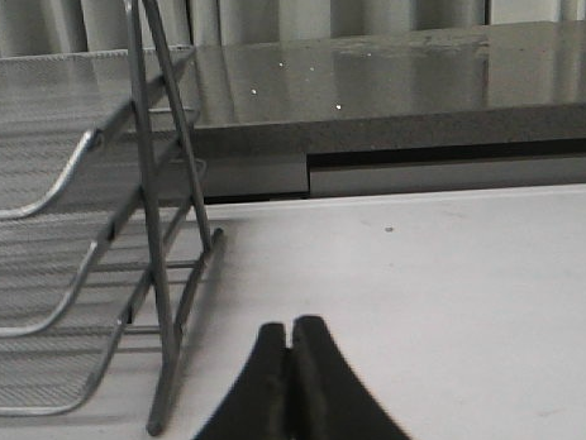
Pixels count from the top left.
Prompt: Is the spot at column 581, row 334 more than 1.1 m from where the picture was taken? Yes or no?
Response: No.

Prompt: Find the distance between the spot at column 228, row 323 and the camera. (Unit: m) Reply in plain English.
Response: Estimated at 0.506 m.

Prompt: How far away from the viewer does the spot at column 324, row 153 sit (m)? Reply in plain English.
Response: 0.691 m from the camera.

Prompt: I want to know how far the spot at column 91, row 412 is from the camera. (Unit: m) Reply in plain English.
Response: The depth is 0.423 m.

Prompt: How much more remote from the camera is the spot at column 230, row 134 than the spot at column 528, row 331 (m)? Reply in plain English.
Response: Around 0.214 m deeper.

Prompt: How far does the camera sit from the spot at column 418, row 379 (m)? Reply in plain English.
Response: 0.427 m.

